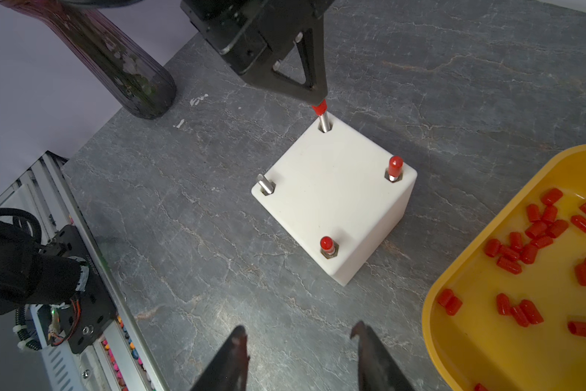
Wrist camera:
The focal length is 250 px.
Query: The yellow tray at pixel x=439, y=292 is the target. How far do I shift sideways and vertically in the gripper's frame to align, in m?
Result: right by 0.118 meters, down by 0.074 meters
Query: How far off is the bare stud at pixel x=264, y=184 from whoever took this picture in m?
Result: around 0.225 meters
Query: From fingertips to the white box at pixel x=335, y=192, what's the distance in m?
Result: around 0.138 meters
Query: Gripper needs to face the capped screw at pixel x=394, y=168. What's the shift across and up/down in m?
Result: right by 0.073 meters, up by 0.021 meters
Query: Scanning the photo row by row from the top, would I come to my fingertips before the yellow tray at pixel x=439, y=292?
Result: no
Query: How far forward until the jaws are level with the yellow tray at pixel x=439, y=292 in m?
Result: around 0.097 meters
